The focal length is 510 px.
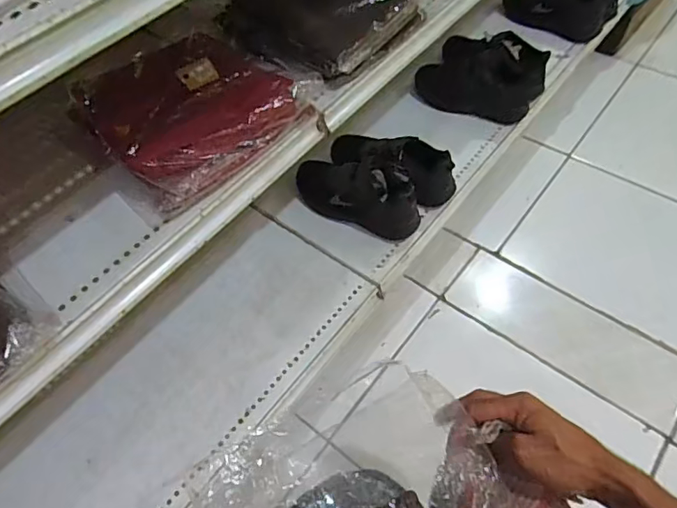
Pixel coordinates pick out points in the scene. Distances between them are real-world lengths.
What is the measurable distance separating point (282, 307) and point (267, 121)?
13.43 inches

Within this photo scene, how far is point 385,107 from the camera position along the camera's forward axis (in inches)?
41.20

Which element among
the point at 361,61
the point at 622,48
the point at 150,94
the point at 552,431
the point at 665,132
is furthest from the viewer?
the point at 622,48

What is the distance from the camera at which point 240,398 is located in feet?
2.242

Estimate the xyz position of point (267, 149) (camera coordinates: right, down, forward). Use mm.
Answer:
(-77, -111, 540)

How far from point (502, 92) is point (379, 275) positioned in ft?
1.437

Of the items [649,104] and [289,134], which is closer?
[289,134]

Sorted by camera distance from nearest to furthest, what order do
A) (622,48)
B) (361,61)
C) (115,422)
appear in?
(361,61), (115,422), (622,48)

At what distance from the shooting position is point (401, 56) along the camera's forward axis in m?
0.683

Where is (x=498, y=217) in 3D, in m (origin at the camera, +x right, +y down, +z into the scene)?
(0.327, -0.076, 1.081)

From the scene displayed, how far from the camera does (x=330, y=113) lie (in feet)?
2.022

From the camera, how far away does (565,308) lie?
3.038ft

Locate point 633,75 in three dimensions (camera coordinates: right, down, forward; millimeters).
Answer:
(736, -447, 1342)

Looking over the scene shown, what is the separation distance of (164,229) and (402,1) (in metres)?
0.409

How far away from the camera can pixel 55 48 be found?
29.4 centimetres

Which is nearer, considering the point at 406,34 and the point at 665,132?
the point at 406,34

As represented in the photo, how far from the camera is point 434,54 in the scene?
3.707ft

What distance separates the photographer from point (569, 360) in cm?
91.5

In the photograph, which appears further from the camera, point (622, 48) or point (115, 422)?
point (622, 48)

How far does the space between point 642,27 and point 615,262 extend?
0.776m

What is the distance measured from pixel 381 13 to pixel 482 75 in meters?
0.408

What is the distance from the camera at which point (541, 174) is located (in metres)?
1.131

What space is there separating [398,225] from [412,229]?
2.3cm
